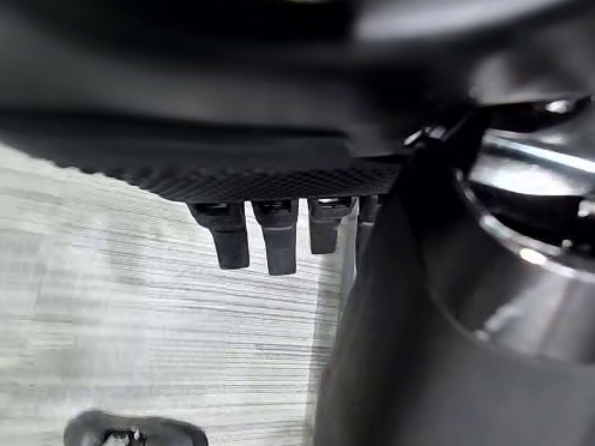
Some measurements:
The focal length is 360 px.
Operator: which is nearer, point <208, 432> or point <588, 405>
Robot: point <588, 405>
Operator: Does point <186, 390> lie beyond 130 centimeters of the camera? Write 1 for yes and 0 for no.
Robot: 0
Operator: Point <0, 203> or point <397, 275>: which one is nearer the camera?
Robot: point <397, 275>
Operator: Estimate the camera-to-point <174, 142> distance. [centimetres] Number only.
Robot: 6.4
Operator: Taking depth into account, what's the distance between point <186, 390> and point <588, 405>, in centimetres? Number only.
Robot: 60.0
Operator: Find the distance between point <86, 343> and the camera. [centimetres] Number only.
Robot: 53.0
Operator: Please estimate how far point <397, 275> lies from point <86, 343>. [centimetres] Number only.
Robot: 58.6
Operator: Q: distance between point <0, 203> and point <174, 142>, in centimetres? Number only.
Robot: 59.2
